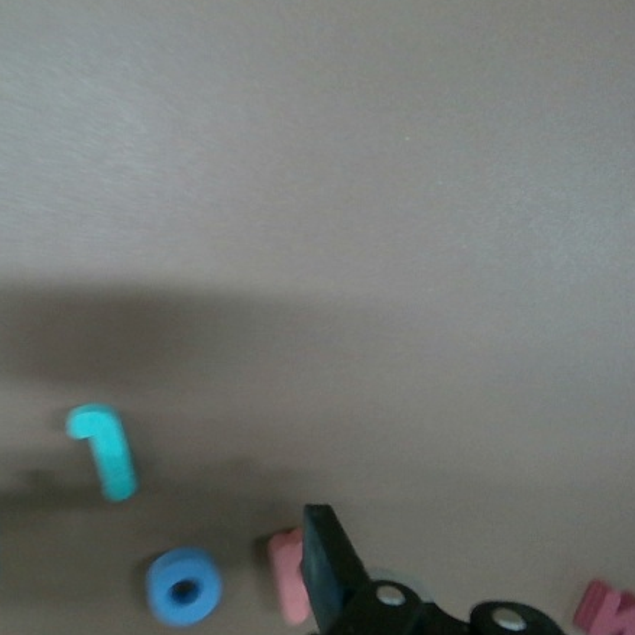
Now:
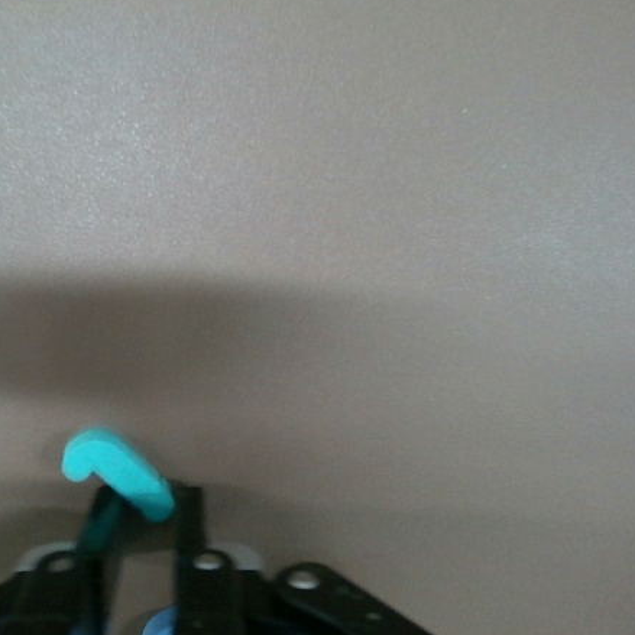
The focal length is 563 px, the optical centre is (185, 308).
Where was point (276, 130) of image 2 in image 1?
[254, 156]
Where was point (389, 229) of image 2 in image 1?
[347, 235]
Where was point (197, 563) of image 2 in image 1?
on the gripper
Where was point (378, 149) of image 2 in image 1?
[337, 170]
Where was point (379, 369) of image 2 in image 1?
[342, 351]
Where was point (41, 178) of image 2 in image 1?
[62, 198]
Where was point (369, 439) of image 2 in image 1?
[334, 409]
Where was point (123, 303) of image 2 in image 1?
[130, 299]
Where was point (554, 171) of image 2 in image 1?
[481, 186]
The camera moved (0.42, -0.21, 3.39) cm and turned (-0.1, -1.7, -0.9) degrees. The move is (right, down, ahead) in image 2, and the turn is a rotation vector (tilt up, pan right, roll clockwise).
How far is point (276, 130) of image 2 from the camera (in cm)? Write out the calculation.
Same point in image 1: (254, 156)
Lens distortion: small
Corrected for the turn = (254, 156) rotated by (0.1, 1.7, 0.9) degrees = (273, 156)
Shift in y = 156 − 130 = 26 px
Pixels from centre = 156 − 308 = -152 px
Depth = (focal length × move down − pixels from centre × move ahead) / shift = (563 × (-0.21) − (-152) × 3.39) / 26 = (-118.23 − (-515.28)) / 26 = 397.05 / 26 = 15.3 cm
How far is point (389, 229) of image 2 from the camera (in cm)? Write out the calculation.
Same point in image 1: (347, 235)
Lens distortion: small
Corrected for the turn = (347, 235) rotated by (0.1, 1.7, 0.9) degrees = (366, 236)
Shift in x = 366 − 389 = -23 px
Pixels from centre = 366 − 185 = 181 px
Depth = (focal length × move right − pixels from centre × move ahead) / shift = (563 × 0.42 − 181 × 3.39) / (-23) = (236.46 − 613.59) / (-23) = -377.13 / (-23) = 16.4 cm
